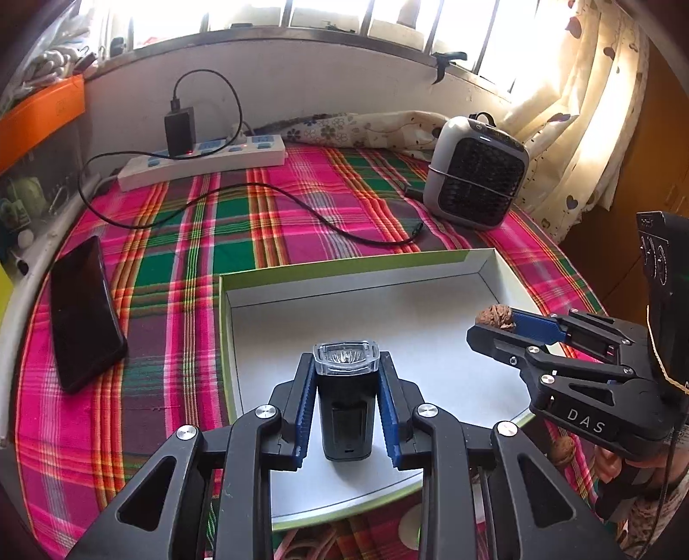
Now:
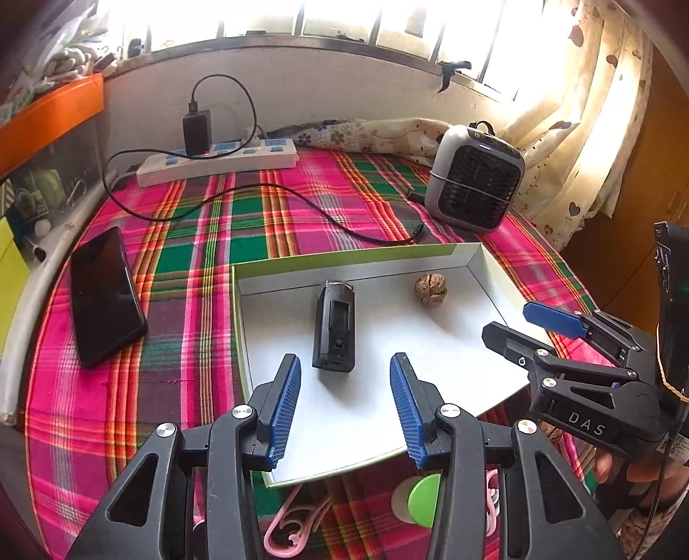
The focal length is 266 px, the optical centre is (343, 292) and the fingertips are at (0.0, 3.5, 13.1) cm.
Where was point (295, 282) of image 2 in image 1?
[288, 293]
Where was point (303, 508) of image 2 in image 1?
[305, 544]
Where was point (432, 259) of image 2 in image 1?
[441, 266]
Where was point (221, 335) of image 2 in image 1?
[205, 356]
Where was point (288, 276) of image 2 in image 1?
[280, 287]
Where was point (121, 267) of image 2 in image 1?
[100, 280]
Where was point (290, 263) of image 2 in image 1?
[283, 273]
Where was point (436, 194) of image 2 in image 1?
[435, 190]
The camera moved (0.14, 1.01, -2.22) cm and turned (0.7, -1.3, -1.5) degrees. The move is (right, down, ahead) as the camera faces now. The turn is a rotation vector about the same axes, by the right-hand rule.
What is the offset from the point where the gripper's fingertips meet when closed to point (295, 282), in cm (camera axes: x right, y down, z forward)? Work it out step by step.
In image 1: (288, 293)
Lens distortion: small
Without the rotation = (288, 293) rotated by (-0.7, 1.3, 1.5) degrees = (294, 295)
Disparity in y = 295 − 282 = 13 px
Pixels from centre = 295 − 292 = 3 px
Depth = (focal length × move down − pixels from centre × move ahead) ÷ disparity = (266 × 1.01 − 3 × (-2.22)) ÷ 13 = (268.66 − (-6.66)) ÷ 13 = 275.32 ÷ 13 = 21.2 cm
Right of the camera = (x − centre x) × depth ÷ focal length = (295 − 343) × 21.2 ÷ 266 = -3.8 cm
Down from the camera = (y − centre y) × depth ÷ focal length = (282 − 292) × 21.2 ÷ 266 = -0.8 cm
Offset = (right, down, depth) − fingertips = (-3.8, -0.8, 21.2) − (0.0, 3.5, 13.1) = (-3.8, -4.3, 8.1) cm
Would the fingertips close on that exact spot? no
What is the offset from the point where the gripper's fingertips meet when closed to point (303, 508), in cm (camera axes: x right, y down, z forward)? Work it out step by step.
In image 1: (305, 544)
Lens distortion: too large to triangulate
Depth by eye ≈ 11.5 cm
Right of the camera ≈ -2.3 cm
Down from the camera ≈ 12.5 cm
Offset = (right, down, depth) − fingertips = (-2.3, 12.5, 11.5) − (0.0, 3.5, 13.1) = (-2.3, 9.0, -1.6) cm
Would the fingertips close on that exact spot? no
